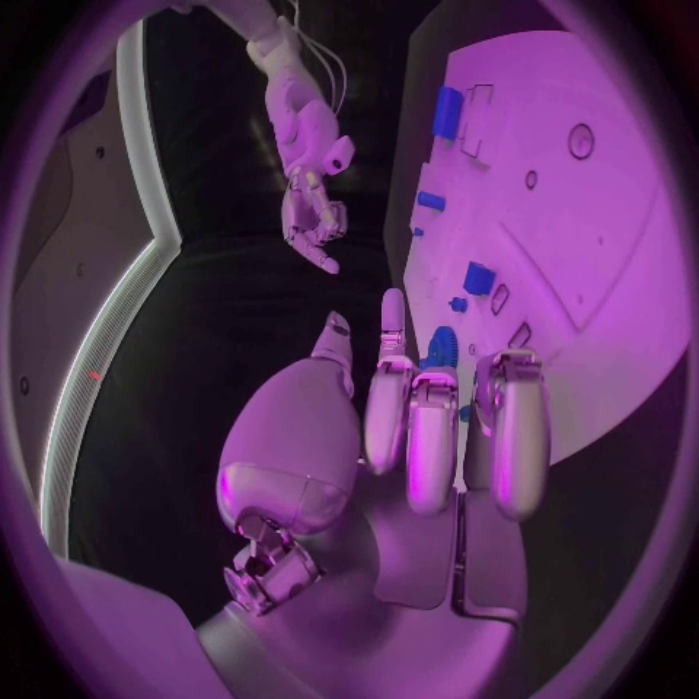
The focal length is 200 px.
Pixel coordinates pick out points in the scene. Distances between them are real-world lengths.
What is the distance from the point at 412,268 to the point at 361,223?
0.90 meters

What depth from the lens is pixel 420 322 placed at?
0.33 m

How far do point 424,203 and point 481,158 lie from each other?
3.48 inches

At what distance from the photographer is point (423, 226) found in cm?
27.8

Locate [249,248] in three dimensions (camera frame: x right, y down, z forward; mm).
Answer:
(-611, -483, 1019)

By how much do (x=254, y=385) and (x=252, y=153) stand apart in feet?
3.36

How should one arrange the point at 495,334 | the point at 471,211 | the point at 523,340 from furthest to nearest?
the point at 471,211 → the point at 495,334 → the point at 523,340

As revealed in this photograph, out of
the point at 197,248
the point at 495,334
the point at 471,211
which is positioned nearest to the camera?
the point at 495,334

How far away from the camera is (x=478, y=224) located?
16.1 centimetres

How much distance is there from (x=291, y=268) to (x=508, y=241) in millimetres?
928

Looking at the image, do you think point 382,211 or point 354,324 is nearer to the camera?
point 354,324

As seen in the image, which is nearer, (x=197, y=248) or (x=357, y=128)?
(x=357, y=128)

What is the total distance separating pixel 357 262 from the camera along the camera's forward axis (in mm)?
938

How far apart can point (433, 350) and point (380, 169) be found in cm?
100.2

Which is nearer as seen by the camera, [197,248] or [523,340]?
[523,340]

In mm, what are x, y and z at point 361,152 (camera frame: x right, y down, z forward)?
(46, -814, 820)

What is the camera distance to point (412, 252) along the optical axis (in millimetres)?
357

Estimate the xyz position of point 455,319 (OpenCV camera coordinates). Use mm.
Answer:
(123, -29, 218)

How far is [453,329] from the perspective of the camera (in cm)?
22.2

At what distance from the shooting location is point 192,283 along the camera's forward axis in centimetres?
88.6

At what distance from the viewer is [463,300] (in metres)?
0.19

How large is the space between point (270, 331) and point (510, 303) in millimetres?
742

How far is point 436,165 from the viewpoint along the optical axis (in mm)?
234
